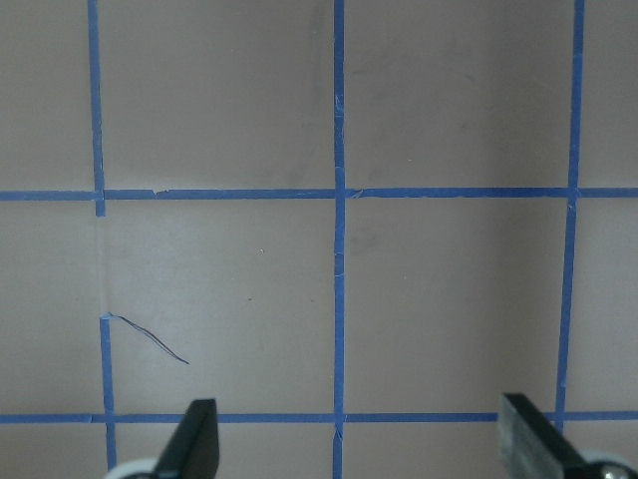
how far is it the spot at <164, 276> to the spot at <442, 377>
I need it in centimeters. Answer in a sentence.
The actual distance between the spot at <164, 276> and the spot at <442, 377> is close to 31.1 centimeters.
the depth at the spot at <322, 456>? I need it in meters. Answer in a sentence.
Relative to the camera, the spot at <322, 456> sits at a depth of 0.503 meters.
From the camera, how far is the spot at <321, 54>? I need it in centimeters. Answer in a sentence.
In camera coordinates, the spot at <321, 54> has a depth of 45.8 centimeters.
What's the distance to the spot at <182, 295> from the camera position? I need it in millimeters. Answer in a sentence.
In camera coordinates, the spot at <182, 295> has a depth of 484 millimeters.
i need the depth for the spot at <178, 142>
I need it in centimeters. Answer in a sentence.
The camera is separated from the spot at <178, 142> by 46.7 centimeters.
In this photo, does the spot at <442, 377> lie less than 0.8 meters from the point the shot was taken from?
yes
